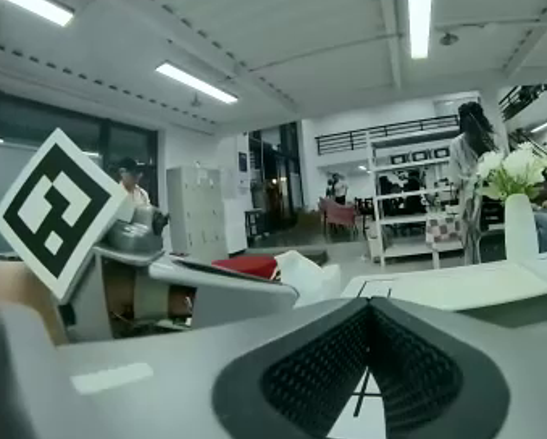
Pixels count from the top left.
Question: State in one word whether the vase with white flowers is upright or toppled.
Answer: Upright

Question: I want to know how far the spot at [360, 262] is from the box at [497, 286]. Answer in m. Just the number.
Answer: 3.43

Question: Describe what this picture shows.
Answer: A wide-angle view over dark gripper fingers shows a large indoor room with a black-and-white marker on the left, a vase of white flowers on the right, and people, lockers and shelves in the background.

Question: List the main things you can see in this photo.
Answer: Gripper fingers, square marker, white flowers in a vase, shelves, lockers, people

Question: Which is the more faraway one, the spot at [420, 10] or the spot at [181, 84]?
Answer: spot at [181, 84]

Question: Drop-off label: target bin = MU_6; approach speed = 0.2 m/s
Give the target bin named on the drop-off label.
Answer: MU_6

